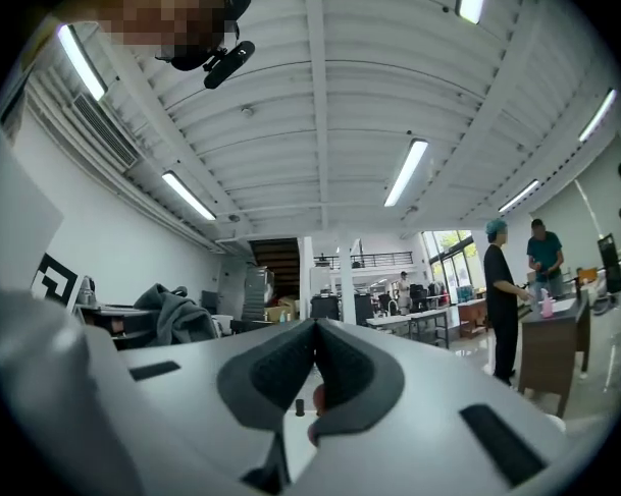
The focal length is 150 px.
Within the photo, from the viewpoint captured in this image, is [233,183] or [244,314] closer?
[233,183]

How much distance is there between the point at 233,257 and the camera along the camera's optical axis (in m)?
4.969

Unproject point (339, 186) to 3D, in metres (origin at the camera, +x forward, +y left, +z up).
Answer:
(2.362, -0.461, 0.997)

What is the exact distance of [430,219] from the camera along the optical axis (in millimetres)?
3205

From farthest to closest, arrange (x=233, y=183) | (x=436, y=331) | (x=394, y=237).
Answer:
(x=394, y=237), (x=436, y=331), (x=233, y=183)

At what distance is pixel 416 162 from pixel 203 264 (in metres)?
4.968

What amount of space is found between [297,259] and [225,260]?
100.24 inches

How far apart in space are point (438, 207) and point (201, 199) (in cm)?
486.5

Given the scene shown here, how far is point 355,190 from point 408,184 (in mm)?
938

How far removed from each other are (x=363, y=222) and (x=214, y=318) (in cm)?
368.7

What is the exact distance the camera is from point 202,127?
1279mm

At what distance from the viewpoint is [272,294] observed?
3.598m

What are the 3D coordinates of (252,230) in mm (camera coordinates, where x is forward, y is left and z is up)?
(3481, 1367, 403)

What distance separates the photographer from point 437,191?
78.88 inches

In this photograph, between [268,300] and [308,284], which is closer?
[268,300]

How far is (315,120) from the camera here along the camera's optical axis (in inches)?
53.31

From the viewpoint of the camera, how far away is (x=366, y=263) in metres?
6.446

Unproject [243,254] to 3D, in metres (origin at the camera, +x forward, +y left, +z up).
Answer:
(4.675, 2.137, -0.200)

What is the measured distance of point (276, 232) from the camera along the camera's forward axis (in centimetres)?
337.5

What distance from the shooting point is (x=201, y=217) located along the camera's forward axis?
295.8 centimetres

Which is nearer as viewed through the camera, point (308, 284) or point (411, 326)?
point (411, 326)

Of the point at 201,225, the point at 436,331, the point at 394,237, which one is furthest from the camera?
the point at 394,237

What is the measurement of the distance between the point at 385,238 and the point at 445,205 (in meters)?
3.845
